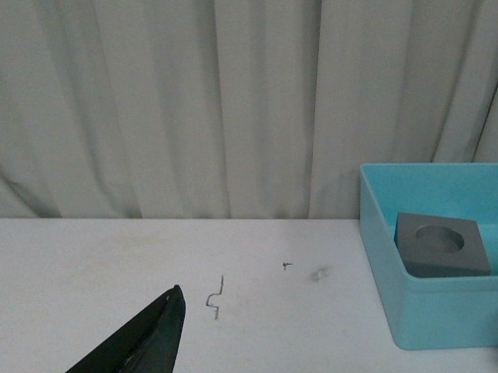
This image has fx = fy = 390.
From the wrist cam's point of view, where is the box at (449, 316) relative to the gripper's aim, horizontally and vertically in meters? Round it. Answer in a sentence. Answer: The offset is 0.13m right and 0.20m down.
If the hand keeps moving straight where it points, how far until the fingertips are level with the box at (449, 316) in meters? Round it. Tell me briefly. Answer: About 0.19m along the axis.
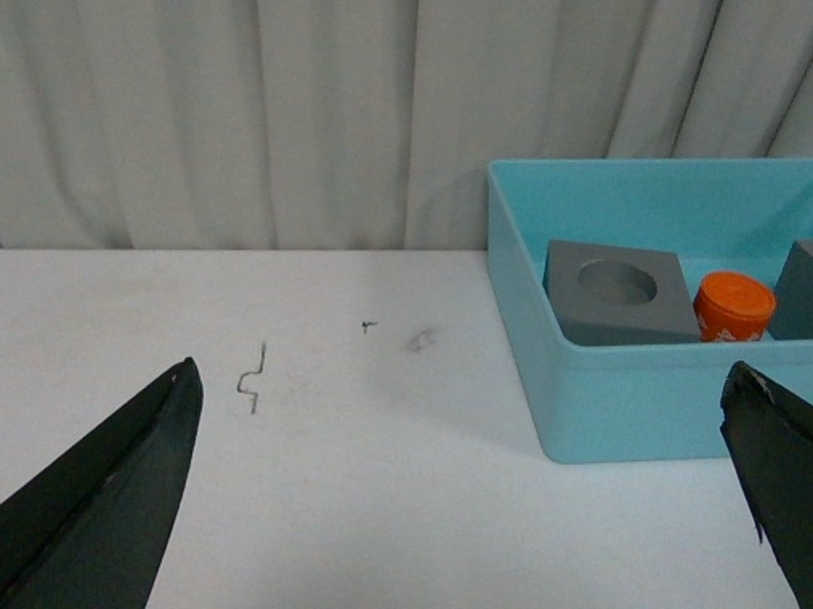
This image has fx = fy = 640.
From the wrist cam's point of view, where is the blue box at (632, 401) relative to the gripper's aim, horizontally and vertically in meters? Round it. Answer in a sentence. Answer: The offset is 0.13m right and 0.19m down.
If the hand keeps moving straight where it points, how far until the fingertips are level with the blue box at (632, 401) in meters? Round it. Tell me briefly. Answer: About 0.19m along the axis.
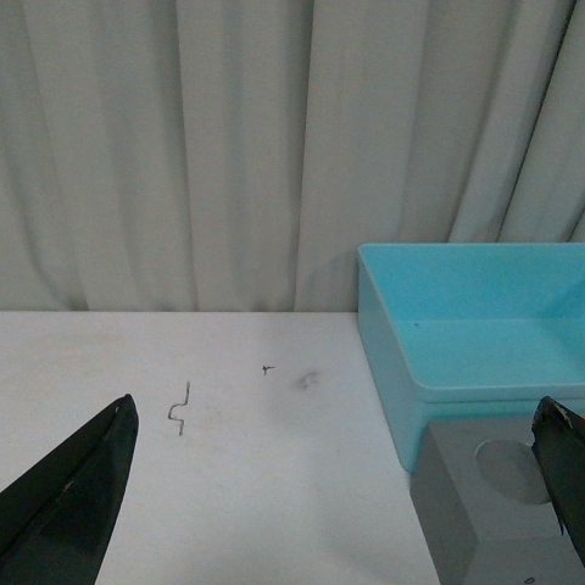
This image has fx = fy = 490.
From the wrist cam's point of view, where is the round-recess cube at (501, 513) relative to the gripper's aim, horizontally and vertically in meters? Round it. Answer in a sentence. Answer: The offset is 0.12m right and 0.18m down.
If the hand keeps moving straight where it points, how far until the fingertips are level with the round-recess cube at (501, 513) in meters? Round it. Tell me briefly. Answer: About 0.10m along the axis.
